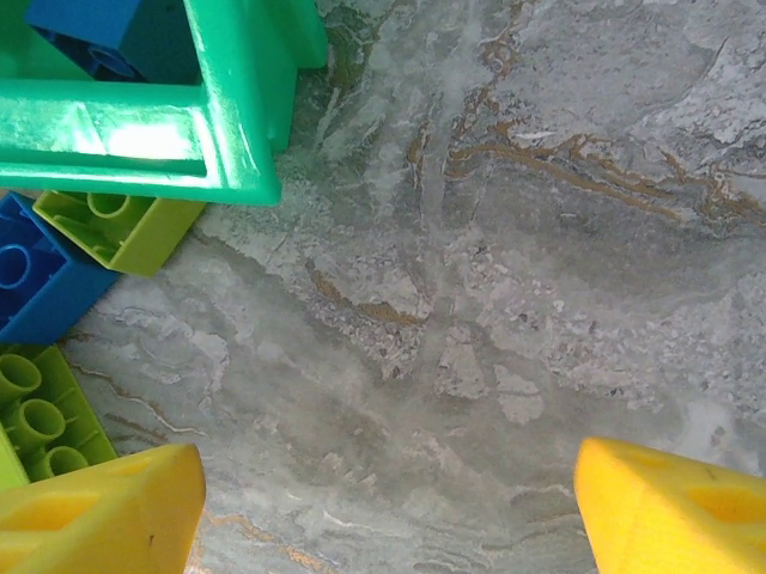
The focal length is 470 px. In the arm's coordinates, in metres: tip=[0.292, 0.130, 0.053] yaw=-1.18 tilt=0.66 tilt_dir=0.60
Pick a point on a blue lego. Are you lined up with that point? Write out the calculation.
Blue lego: pixel (52, 281)
Spot straight below the gripper: (411, 440)
Error right in the picture ≈ -0.095 m
Error up in the picture ≈ 0.045 m
Picture right, in the arm's axes = (cos(yaw), sin(yaw)) = (cos(-1.18), sin(-1.18)) = (0.381, -0.925)
Picture up, in the arm's axes = (-sin(yaw), cos(yaw)) = (0.925, 0.381)
Move = error right × picture right + error up × picture up = -0.095 × (0.381, -0.925) + 0.045 × (0.925, 0.381) = (0.005, 0.105) m
New position = tip + move = (0.292, 0.130) + (0.005, 0.105) = (0.297, 0.235) m
Length of the move = √(0.005² + 0.105²) = 0.105 m
Lined up (within 0.02 m)? 0.105 ≥ 0.02, so no
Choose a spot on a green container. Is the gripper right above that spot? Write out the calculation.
Green container: pixel (204, 142)
Spot straight below the gripper: (411, 440)
Error right in the picture ≈ -0.041 m
Error up in the picture ≈ 0.071 m
Picture right, in the arm's axes = (cos(yaw), sin(yaw)) = (cos(-1.18), sin(-1.18)) = (0.381, -0.925)
Picture up, in the arm's axes = (-sin(yaw), cos(yaw)) = (0.925, 0.381)
Move = error right × picture right + error up × picture up = -0.041 × (0.381, -0.925) + 0.071 × (0.925, 0.381) = (0.050, 0.065) m
New position = tip + move = (0.292, 0.130) + (0.050, 0.065) = (0.342, 0.195) m
Length of the move = √(0.050² + 0.065²) = 0.082 m
Lined up (within 0.02 m)? 0.082 ≥ 0.02, so no
